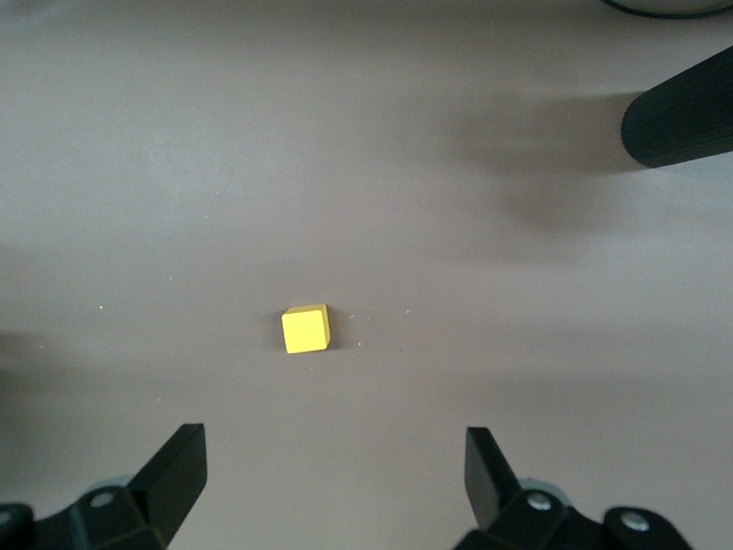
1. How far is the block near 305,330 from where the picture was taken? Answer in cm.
53.6 centimetres from the camera.
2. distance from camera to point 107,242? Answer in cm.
I'd say 58.5 centimetres.
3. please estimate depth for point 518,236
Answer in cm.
Estimated at 57.0 centimetres.
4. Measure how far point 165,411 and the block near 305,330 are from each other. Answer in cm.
About 25.0 centimetres.
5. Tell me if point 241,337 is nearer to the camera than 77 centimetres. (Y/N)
Y
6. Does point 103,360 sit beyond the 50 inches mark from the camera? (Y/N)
N
